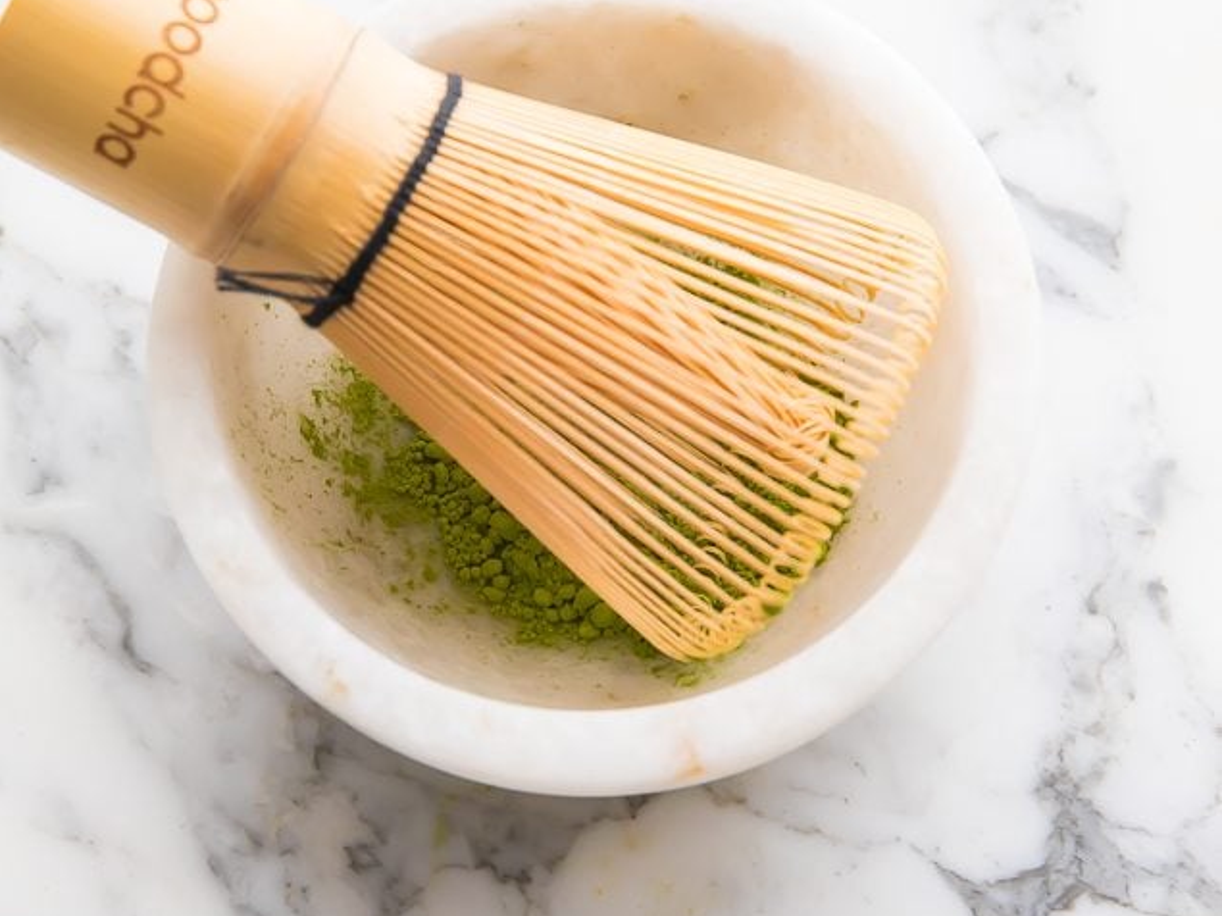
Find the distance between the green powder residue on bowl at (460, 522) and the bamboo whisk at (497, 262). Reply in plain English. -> The estimated distance from the bamboo whisk at (497, 262) to the green powder residue on bowl at (460, 522) is 5.9 cm.
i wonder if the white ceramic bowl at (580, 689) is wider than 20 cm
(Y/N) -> N
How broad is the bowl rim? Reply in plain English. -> The width across the bowl rim works out to 10.0 cm.
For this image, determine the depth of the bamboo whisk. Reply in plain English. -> Looking through the camera, the bamboo whisk is about 37.2 cm away.
